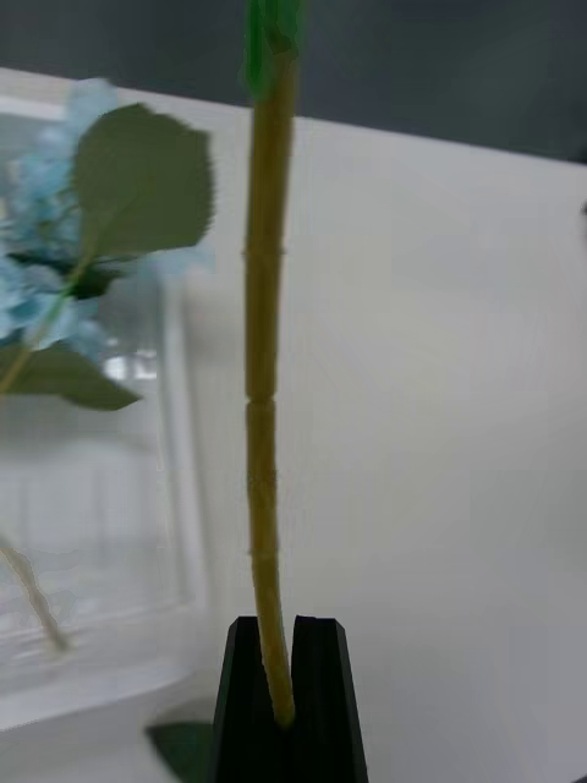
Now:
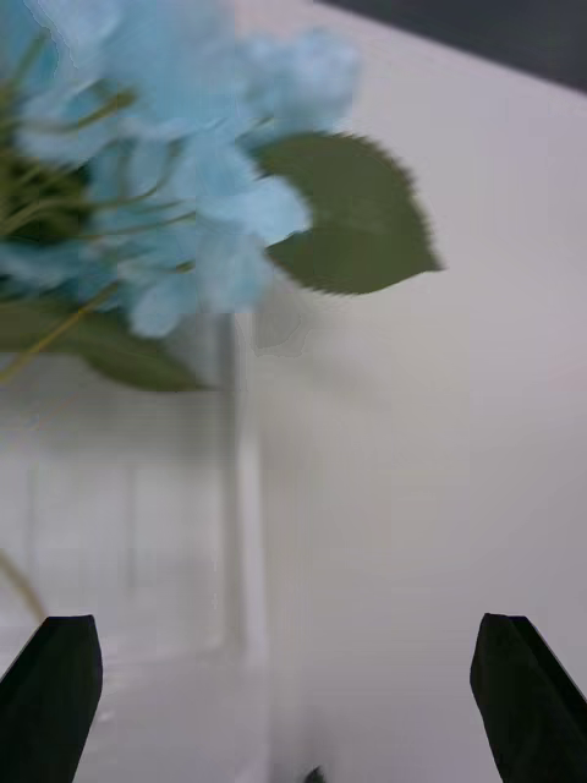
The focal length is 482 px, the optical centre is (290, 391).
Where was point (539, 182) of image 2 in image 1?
[428, 222]
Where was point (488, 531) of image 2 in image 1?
[399, 509]
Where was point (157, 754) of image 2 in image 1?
[127, 694]
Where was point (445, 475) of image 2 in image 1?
[357, 465]
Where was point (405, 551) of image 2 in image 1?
[325, 528]
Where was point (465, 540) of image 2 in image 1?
[378, 517]
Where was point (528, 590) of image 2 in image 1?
[439, 555]
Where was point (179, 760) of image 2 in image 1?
[145, 698]
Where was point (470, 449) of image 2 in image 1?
[378, 443]
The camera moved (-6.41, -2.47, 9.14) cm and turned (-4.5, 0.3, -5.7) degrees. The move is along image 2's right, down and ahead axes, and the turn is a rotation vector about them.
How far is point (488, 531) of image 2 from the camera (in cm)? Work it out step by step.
In image 1: (399, 509)
Lens distortion: small
Corrected for the turn = (399, 509) rotated by (4.5, -0.3, 5.7) degrees = (384, 479)
Shift in x = 384 - 488 = -104 px
Pixels from centre = 384 - 290 = 94 px
Depth = (focal length × move right - pixels from centre × move ahead) / shift = (482 × (-6.41) - 94 × 9.14) / (-104) = (-3089.62 - 859.16) / (-104) = -3948.78 / (-104) = 38.0 cm
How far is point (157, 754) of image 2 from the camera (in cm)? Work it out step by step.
In image 1: (127, 694)
Lens distortion: too large to triangulate
Depth ≈ 26.2 cm
